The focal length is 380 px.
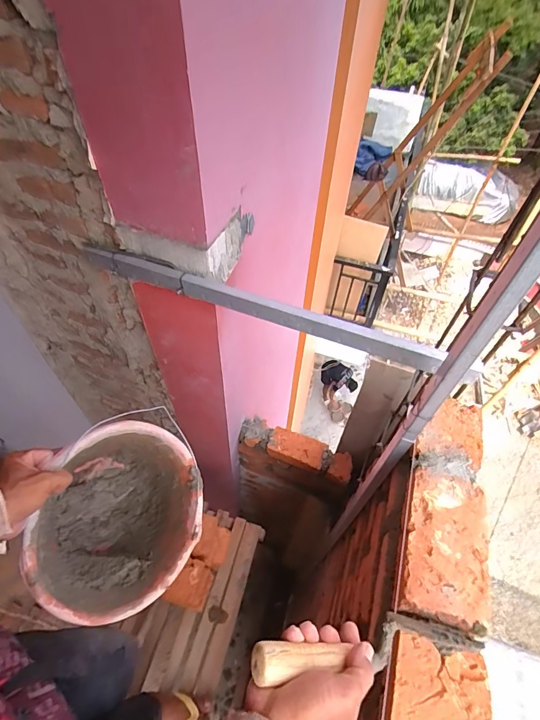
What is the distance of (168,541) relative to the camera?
23.30 inches

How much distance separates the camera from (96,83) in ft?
2.069

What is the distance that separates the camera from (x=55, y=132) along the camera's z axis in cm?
62.0

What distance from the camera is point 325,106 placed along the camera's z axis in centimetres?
138.5

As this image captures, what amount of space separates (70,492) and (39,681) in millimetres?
254

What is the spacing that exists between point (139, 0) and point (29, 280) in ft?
2.734

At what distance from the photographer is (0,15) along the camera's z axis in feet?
1.679

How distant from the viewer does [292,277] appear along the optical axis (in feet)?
5.016

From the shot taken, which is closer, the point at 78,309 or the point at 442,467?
the point at 442,467

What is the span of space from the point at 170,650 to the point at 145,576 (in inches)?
30.07

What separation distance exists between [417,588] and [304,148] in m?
1.525

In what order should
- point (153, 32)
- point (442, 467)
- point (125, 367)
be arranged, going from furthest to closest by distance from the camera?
point (125, 367)
point (442, 467)
point (153, 32)

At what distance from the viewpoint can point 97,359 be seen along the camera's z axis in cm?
118.4

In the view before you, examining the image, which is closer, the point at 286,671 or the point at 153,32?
the point at 286,671

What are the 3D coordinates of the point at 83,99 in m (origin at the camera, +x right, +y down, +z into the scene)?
(-0.337, -0.472, 0.686)

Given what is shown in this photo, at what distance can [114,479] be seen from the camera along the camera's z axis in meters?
0.680

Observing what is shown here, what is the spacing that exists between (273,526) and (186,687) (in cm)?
101.1

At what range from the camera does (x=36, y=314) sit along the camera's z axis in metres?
1.099

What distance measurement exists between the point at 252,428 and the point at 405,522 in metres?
0.895

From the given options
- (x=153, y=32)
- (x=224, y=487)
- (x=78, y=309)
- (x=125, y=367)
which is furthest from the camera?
(x=224, y=487)

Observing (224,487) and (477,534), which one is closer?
(477,534)

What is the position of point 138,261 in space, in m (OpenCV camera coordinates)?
(-0.252, -0.188, 0.726)

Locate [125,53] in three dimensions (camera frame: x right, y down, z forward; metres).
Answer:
(-0.192, -0.408, 0.505)
